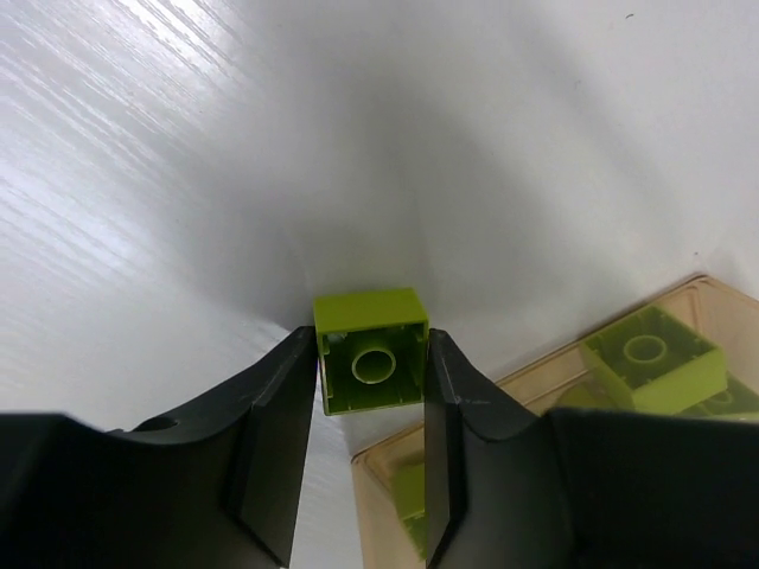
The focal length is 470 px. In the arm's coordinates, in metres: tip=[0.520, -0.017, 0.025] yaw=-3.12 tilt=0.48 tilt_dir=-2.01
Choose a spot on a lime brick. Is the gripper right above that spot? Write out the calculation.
Lime brick: at (367, 311)
Spot straight below the gripper: (360, 340)
Error right in the image ≈ 0.001 m
Error up in the image ≈ 0.014 m
Image right, in the arm's axes = (cos(yaw), sin(yaw)) = (cos(-3.12), sin(-3.12)) = (-1.000, -0.022)
Image up, in the arm's axes = (-sin(yaw), cos(yaw)) = (0.022, -1.000)
Move = error right * image right + error up * image up = 0.001 * (-1.000, -0.022) + 0.014 * (0.022, -1.000) = (-0.001, -0.014) m
New position = tip + move = (0.520, -0.017) + (-0.001, -0.014) = (0.519, -0.031) m
Length of the move = sqrt((-0.001)^2 + (-0.014)^2) = 0.014 m
Lined up (within 0.02 m)? 0.014 < 0.02, so yes
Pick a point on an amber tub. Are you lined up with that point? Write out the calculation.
Amber tub: at (536, 382)
Spot straight below the gripper: (360, 340)
Error right in the image ≈ 0.069 m
Error up in the image ≈ -0.032 m
Image right, in the arm's axes = (cos(yaw), sin(yaw)) = (cos(-3.12), sin(-3.12)) = (-1.000, -0.022)
Image up, in the arm's axes = (-sin(yaw), cos(yaw)) = (0.022, -1.000)
Move = error right * image right + error up * image up = 0.069 * (-1.000, -0.022) + (-0.032) * (0.022, -1.000) = (-0.070, 0.030) m
New position = tip + move = (0.520, -0.017) + (-0.070, 0.030) = (0.450, 0.013) m
Length of the move = sqrt((-0.070)^2 + 0.030^2) = 0.076 m
Lined up (within 0.02 m)? 0.076 >= 0.02, so no
